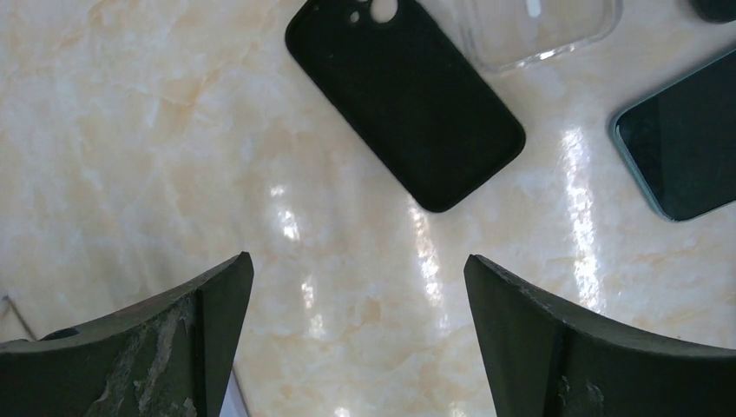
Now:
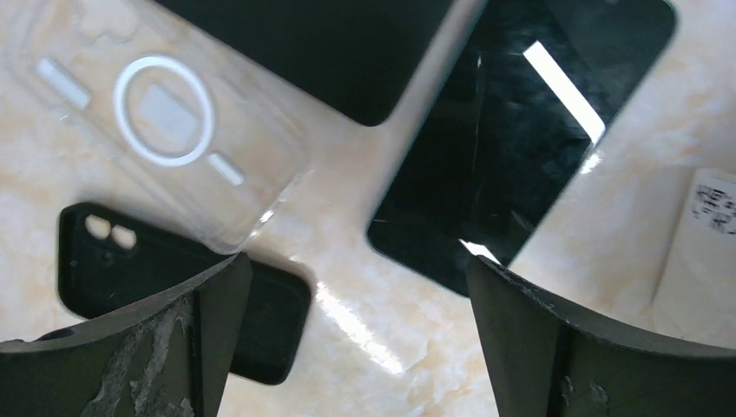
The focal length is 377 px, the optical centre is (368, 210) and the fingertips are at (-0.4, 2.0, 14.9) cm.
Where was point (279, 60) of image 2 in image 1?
out of view
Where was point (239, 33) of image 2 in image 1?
out of view
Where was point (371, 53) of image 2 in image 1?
out of view
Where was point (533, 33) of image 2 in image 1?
out of view
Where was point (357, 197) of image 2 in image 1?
[626, 84]
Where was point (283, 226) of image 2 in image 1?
[541, 75]
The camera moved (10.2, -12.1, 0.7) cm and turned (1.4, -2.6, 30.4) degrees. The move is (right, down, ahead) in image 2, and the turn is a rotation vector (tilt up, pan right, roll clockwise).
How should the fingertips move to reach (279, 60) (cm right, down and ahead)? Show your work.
In image 1: out of view, so can't triangulate
Depth by eye ≈ 16.5 cm
Right of the camera = (x - centre x) * depth / focal length = (279 - 368) * 16.5 / 377 = -3.9 cm
Down from the camera = (y - centre y) * depth / focal length = (60 - 210) * 16.5 / 377 = -6.6 cm
Offset = (right, down, depth) - fingertips = (-3.9, -6.6, 16.5) - (-0.4, 2.0, 14.9) = (-3.5, -8.6, 1.6) cm
Between the fingers? no
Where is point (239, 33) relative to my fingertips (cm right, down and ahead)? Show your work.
In image 1: out of view, so can't triangulate
Depth by eye ≈ 16.4 cm
Right of the camera = (x - centre x) * depth / focal length = (239 - 368) * 16.4 / 377 = -5.6 cm
Down from the camera = (y - centre y) * depth / focal length = (33 - 210) * 16.4 / 377 = -7.7 cm
Offset = (right, down, depth) - fingertips = (-5.6, -7.7, 16.4) - (-0.4, 2.0, 14.9) = (-5.2, -9.7, 1.5) cm
Between the fingers? no
